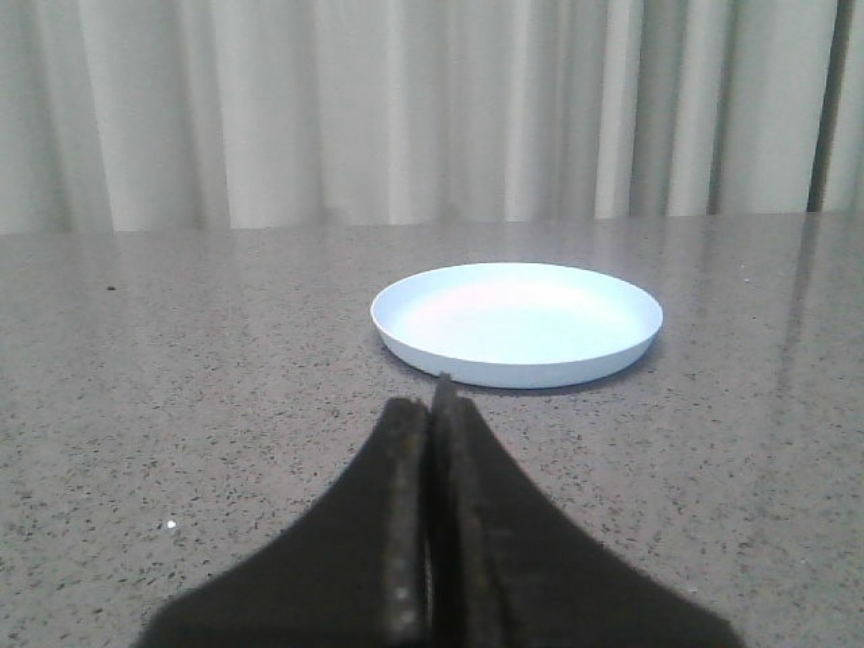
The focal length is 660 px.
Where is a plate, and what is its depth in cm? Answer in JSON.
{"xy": [516, 323], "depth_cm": 45.3}
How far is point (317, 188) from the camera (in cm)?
75.4
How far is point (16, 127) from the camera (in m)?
0.713
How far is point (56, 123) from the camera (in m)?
0.731
